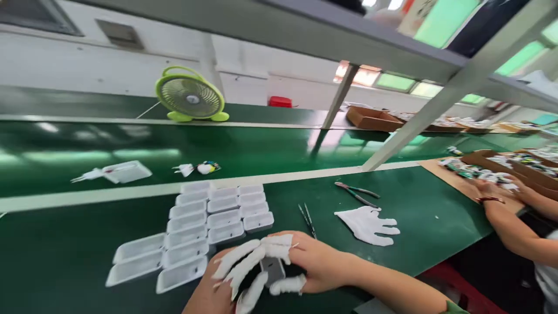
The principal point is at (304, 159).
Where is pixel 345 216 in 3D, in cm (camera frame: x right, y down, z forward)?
(11.3, 20.6, 37.2)

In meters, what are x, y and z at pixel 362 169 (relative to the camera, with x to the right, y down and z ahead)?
(0.243, 0.056, 0.572)

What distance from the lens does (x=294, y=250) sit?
0.202 m

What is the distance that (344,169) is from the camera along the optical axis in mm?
568

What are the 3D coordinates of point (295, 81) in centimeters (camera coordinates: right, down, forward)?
(-11.3, -125.7, 165.3)

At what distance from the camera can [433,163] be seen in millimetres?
725

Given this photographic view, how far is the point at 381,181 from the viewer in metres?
0.532

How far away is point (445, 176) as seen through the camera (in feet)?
2.143

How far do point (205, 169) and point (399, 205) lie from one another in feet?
2.072

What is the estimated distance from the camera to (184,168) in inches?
15.26

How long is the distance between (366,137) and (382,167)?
1.783 ft

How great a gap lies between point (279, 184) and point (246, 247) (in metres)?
0.212

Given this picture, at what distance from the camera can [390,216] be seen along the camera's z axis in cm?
39.8

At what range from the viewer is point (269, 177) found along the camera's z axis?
40.0 centimetres

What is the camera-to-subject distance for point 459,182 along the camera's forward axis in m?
0.637
